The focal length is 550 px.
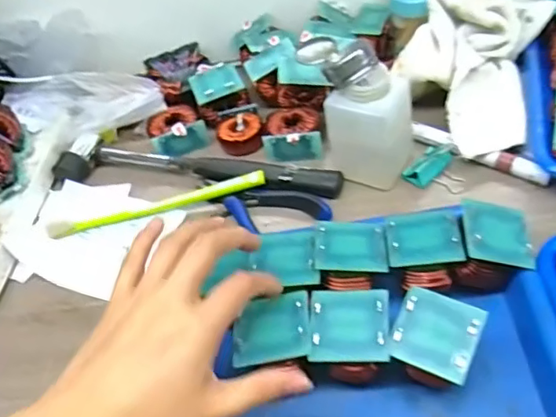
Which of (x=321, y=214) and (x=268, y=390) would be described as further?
(x=321, y=214)

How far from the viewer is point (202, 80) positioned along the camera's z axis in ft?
1.768

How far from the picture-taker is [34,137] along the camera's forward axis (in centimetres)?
55.2

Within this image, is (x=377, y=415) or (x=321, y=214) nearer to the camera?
(x=377, y=415)

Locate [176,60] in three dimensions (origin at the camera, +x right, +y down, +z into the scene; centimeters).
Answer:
(-10.5, -15.4, 58.5)

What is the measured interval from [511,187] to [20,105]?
0.487m

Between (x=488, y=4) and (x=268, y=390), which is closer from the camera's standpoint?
(x=268, y=390)

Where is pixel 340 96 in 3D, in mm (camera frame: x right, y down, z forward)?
(48, -86, 422)

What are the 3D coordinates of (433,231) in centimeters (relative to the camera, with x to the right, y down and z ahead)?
(10.4, 1.5, 36.0)

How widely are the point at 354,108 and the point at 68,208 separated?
0.283 m

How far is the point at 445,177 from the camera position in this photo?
0.454m

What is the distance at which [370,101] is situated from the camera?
414mm

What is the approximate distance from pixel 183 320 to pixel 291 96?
11.77 inches

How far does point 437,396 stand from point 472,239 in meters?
0.098

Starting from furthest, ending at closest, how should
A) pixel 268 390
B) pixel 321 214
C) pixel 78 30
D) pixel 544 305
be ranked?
pixel 78 30
pixel 321 214
pixel 544 305
pixel 268 390

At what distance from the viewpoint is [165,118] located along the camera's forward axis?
54.7 centimetres

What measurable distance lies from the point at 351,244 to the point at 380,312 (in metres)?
0.056

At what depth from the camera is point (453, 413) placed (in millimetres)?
322

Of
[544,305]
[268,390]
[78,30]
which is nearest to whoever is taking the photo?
[268,390]

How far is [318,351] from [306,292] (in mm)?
41

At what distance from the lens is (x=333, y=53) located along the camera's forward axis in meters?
0.429

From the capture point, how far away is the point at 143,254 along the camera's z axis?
1.048 ft

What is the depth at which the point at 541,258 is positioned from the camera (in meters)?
0.347
